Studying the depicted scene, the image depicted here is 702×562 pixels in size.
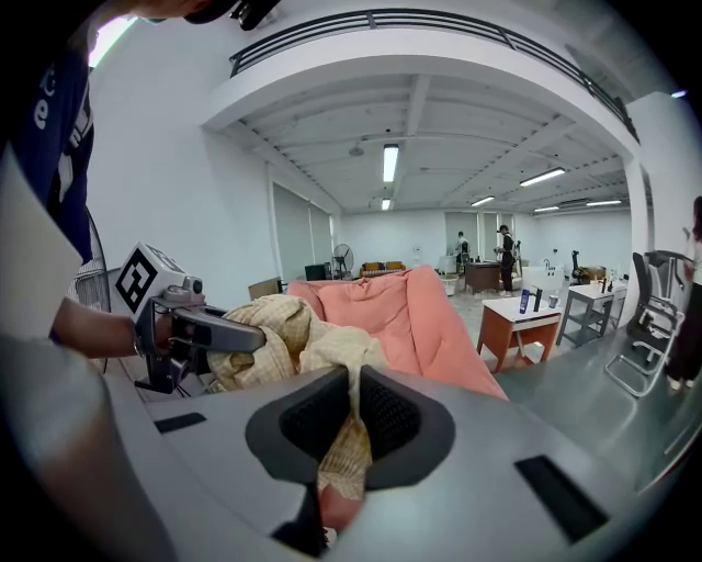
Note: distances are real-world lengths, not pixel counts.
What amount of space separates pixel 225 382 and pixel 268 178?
10.374 feet

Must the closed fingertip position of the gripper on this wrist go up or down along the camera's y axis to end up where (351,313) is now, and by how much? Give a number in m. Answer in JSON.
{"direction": "down", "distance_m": 0.048}

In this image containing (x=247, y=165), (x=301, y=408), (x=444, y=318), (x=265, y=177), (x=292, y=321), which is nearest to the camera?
(x=301, y=408)

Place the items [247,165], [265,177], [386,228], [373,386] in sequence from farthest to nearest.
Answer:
[386,228] > [265,177] > [247,165] > [373,386]

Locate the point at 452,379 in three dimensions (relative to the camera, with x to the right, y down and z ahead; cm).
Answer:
(24.5, 23.4, 33.3)

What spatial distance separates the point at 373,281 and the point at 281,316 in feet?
1.450

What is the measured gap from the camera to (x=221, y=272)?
1.650 meters

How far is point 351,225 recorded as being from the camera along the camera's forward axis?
5279 millimetres

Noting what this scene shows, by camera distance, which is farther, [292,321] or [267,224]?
[267,224]

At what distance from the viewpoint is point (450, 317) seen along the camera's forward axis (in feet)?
1.417

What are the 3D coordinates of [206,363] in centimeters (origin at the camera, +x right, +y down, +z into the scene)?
(-15.2, 8.5, 13.1)

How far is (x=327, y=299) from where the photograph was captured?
21.49 inches

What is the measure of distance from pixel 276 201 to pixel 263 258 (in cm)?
112.6

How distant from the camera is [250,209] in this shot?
81.09 inches

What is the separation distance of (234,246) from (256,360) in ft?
7.465

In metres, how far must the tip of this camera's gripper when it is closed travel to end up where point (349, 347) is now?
0.011

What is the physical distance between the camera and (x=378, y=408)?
0.079 meters

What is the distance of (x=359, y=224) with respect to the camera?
5.241 m

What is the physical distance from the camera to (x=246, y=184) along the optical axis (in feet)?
6.329

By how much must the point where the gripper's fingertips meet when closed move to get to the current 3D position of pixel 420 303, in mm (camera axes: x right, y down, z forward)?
(215, 9, 370)

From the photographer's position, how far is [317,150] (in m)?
2.519

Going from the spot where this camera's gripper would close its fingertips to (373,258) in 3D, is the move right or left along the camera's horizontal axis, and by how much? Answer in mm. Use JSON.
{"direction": "right", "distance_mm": 706}

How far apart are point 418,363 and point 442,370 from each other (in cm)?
7.9

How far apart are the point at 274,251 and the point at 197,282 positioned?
8.781 ft

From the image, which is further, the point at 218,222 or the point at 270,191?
the point at 270,191

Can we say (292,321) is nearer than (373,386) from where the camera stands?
No

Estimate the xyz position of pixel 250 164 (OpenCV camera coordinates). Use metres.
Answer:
(-1.516, -1.787, 1.940)
